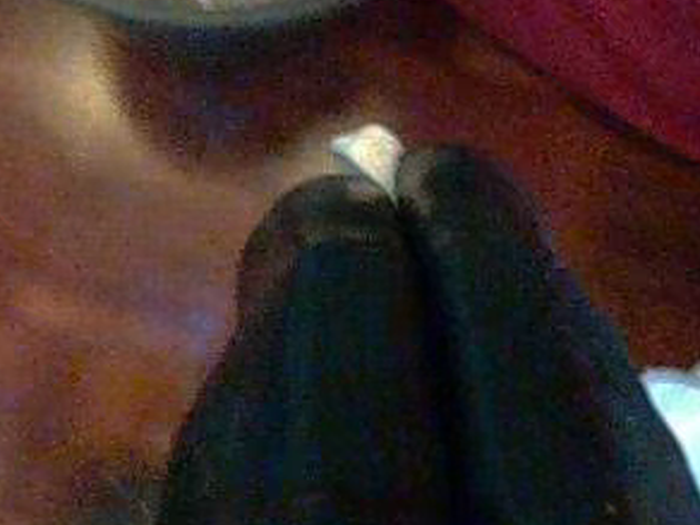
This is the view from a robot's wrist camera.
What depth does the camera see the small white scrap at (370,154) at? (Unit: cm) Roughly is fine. That's 10 centimetres.
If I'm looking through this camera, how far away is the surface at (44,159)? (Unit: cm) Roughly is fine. The depth is 65 centimetres.
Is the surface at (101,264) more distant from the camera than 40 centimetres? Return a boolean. true
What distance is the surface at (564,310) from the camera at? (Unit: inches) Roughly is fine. It's roughly 3 inches from the lens.
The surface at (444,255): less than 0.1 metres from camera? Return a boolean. true
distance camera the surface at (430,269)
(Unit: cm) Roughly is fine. Somewhere near 8 centimetres.
